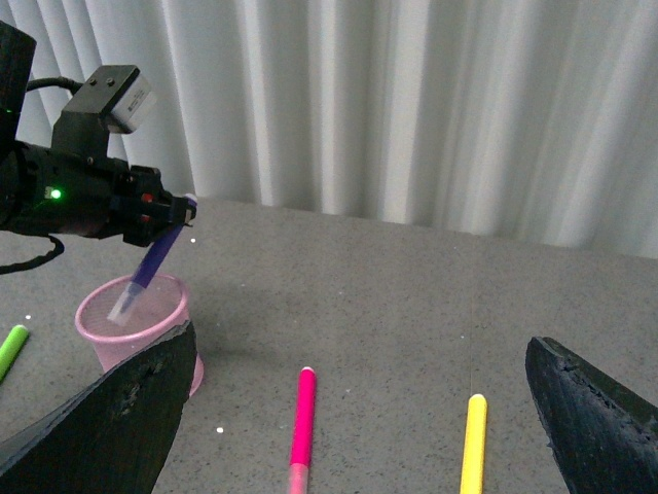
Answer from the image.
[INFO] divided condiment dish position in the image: can't see any divided condiment dish
